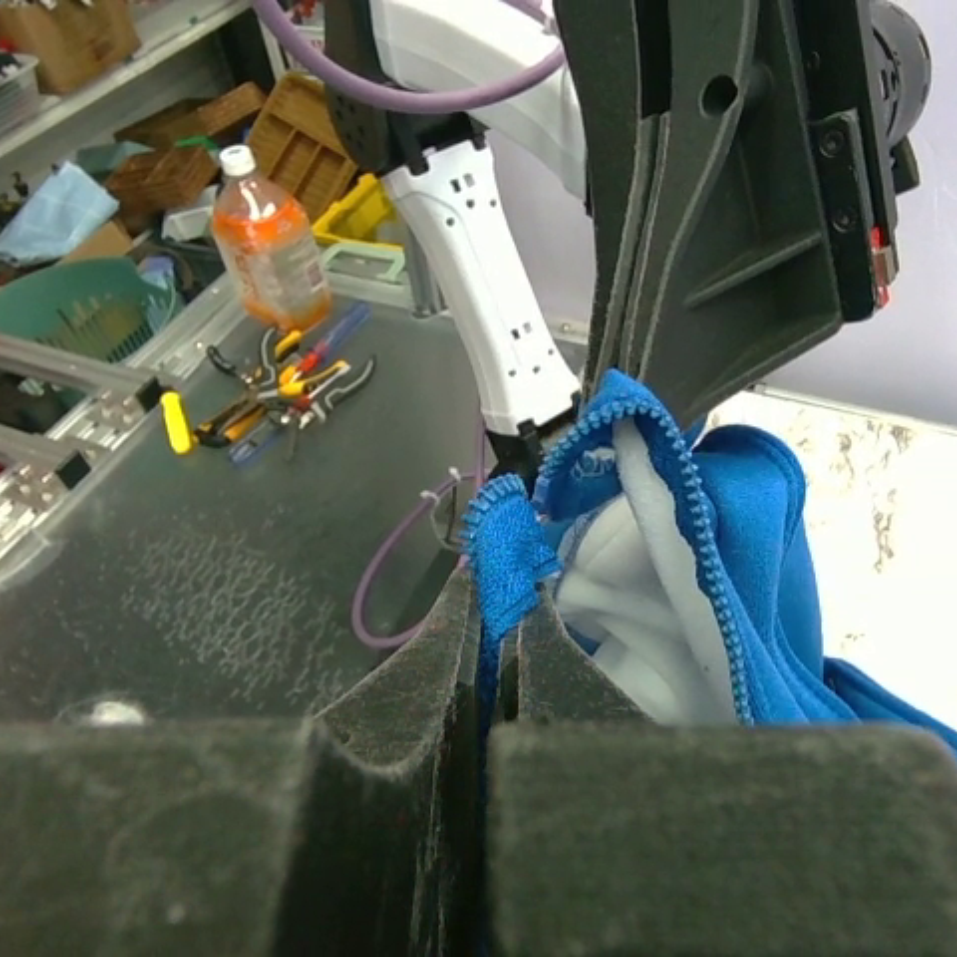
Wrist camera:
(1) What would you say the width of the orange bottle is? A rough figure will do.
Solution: I'd say 100 mm.
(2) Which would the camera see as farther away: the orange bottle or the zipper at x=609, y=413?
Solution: The orange bottle is the more distant one.
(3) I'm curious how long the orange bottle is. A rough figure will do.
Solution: Around 197 mm long.
